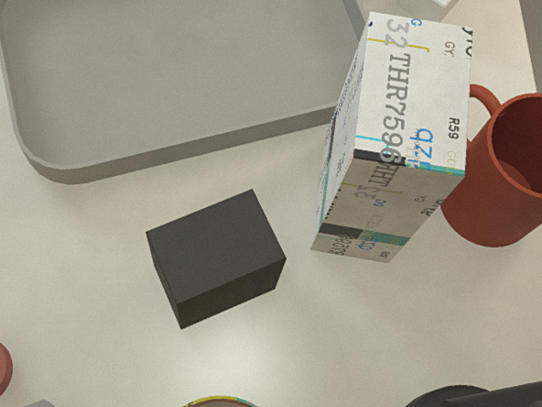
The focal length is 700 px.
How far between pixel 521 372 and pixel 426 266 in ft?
0.342

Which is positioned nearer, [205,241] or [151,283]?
[205,241]

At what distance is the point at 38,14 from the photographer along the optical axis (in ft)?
2.015

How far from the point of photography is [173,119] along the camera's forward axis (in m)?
0.588

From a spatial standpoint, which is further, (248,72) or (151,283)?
(248,72)

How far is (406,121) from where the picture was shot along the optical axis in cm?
40.8

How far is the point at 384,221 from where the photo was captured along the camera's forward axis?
0.480 metres

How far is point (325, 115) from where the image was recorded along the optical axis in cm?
58.4

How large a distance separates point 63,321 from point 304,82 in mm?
283

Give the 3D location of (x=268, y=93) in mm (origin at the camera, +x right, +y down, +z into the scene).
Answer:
(-2, -94, 605)

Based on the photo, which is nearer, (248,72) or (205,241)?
(205,241)

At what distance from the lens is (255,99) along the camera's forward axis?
602mm

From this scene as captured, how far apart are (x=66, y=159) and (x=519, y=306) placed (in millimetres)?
378

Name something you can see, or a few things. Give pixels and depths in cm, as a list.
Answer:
- box [216,258]: 46.3 cm
- mug [531,156]: 57.2 cm

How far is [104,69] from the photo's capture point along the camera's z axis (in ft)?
1.969

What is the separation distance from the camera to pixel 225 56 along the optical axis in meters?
0.614

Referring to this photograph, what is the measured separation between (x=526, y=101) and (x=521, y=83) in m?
0.134

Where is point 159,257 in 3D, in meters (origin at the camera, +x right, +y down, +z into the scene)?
(-0.073, 0.035, 0.460)
